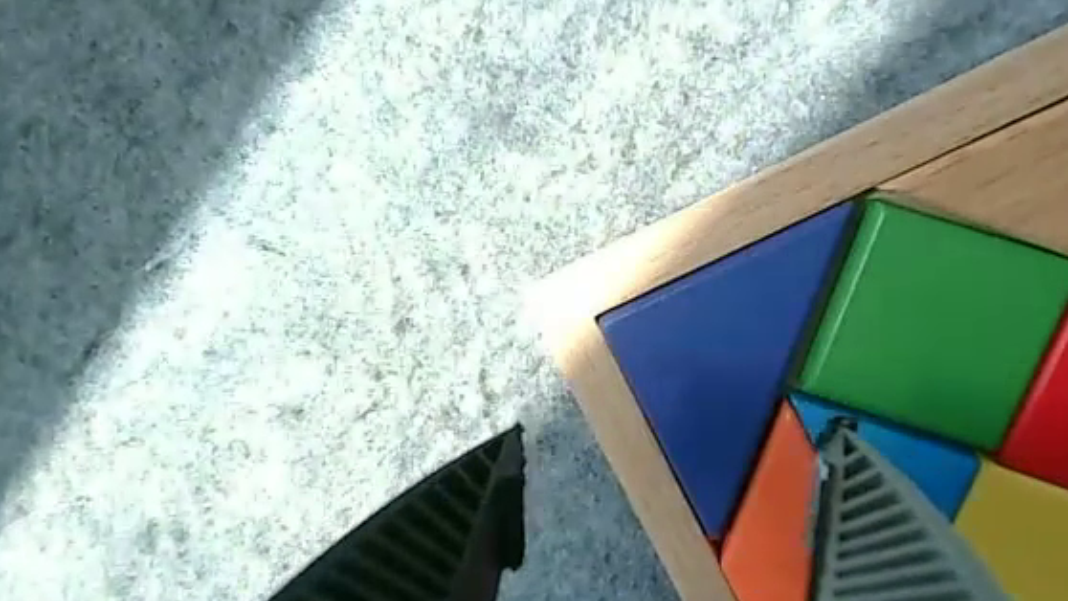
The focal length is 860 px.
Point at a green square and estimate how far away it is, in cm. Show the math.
Position in the image: (938, 320)
Opposite edges: (833, 291), (1040, 359)
Size in pixels = sqrt((1040 - 833)^2 + (359 - 291)^2) = 218 px
Physical size ≈ 3.5 cm
Distance from the camera = focal length * physical size / size in pixels = 860 * 3.5 / 218 = 13.8 cm
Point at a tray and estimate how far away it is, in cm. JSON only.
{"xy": [766, 211], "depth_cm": 14.8}
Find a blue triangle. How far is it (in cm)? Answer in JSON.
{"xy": [728, 347], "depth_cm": 15.3}
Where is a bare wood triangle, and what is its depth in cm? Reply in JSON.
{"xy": [1053, 167], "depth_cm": 13.8}
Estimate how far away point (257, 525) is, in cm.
18.6
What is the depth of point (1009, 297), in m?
0.142
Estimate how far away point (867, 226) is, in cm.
14.3
